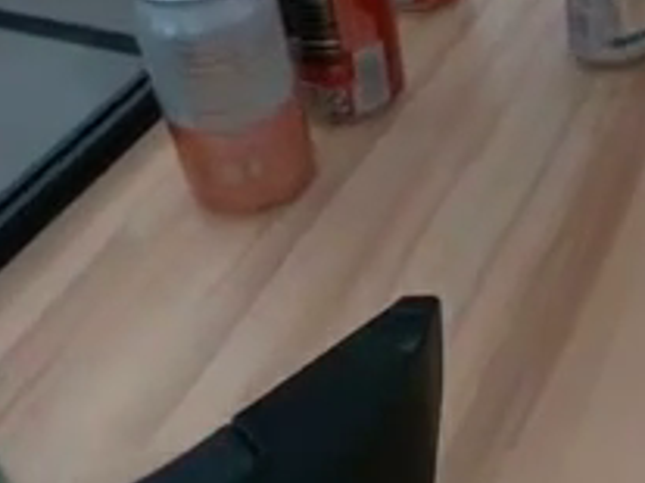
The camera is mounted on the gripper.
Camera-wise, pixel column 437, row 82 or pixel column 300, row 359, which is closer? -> pixel column 300, row 359
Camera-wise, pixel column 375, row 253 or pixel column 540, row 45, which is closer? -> pixel column 375, row 253
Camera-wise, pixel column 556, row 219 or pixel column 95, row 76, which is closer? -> pixel column 556, row 219
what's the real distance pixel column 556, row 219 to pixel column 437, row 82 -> around 14.0 cm
